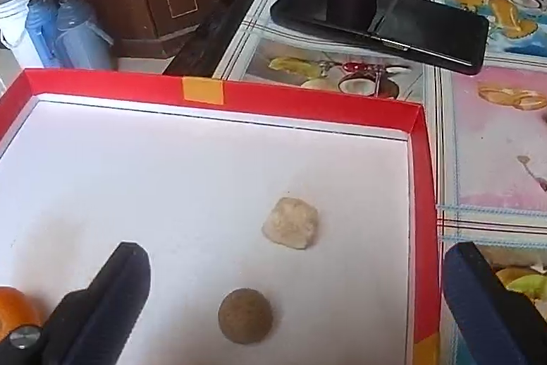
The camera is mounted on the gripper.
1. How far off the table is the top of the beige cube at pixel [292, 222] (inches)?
~1.1 in
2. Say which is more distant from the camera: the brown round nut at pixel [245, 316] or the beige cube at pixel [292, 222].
the beige cube
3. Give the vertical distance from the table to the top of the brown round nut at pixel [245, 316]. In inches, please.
~1.2 in
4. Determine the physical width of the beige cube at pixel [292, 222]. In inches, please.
~0.9 in
